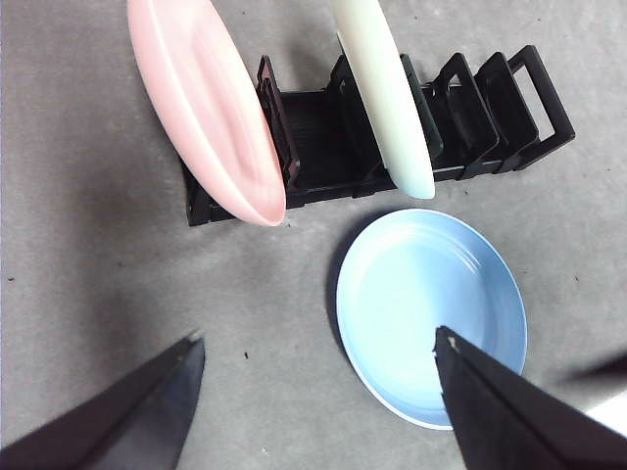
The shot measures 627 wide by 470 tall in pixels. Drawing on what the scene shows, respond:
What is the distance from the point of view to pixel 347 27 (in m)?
0.295

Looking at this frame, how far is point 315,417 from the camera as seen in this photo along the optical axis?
363mm

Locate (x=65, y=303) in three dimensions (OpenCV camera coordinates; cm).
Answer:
(-18.8, 5.0, 32.9)

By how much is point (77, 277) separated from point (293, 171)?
18.2 centimetres

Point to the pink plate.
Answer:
(207, 117)

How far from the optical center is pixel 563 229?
526 millimetres

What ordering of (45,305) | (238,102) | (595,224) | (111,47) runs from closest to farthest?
(45,305), (238,102), (111,47), (595,224)

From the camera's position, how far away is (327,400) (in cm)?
37.1

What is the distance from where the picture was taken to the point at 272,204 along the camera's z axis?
35.7cm

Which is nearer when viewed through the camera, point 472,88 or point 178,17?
point 178,17

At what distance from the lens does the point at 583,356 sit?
0.474 metres

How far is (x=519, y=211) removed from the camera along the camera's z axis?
0.514 meters

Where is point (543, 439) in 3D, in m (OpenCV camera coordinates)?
(0.036, 0.033, 0.072)

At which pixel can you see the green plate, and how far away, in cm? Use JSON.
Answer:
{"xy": [382, 88], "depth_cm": 29.1}

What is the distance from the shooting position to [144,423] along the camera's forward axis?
8.9cm

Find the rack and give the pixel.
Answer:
(490, 109)

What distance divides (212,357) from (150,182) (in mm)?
156

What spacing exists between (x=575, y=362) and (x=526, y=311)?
0.073 metres

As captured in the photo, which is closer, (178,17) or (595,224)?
(178,17)

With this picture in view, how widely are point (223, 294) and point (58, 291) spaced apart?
0.120m
